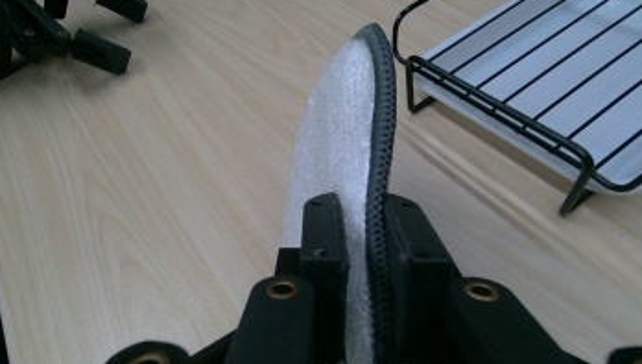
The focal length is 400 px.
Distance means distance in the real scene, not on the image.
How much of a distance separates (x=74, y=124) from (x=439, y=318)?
12.87 inches

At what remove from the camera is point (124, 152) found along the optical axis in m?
0.28

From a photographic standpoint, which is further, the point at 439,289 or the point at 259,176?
the point at 259,176

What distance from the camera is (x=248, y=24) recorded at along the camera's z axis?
1.164 feet

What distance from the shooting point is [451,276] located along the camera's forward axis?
0.07 m

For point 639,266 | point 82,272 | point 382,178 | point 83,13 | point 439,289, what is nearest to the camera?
point 439,289

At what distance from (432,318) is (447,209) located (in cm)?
14.3

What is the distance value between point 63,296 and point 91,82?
204 mm

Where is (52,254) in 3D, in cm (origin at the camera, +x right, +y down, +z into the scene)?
(-16.0, 4.3, 23.6)

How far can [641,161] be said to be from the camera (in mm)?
204

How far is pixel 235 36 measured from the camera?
0.35 m

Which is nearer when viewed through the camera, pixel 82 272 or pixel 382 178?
pixel 382 178

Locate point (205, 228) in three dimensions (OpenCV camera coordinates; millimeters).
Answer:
(-66, 26, 228)

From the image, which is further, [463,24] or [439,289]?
[463,24]

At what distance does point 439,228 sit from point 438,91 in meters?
0.08

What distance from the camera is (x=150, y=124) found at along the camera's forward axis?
294mm

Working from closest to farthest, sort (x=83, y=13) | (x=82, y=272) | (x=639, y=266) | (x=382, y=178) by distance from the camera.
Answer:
(x=382, y=178)
(x=639, y=266)
(x=82, y=272)
(x=83, y=13)

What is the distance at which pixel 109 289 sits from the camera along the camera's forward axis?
0.21 meters

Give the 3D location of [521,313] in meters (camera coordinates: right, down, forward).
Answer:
(0.031, 0.020, 0.062)

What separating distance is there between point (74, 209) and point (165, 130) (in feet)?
0.26

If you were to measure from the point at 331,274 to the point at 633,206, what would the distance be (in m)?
0.19

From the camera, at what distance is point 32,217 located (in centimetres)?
25.7

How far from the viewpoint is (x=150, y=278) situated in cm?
21.5
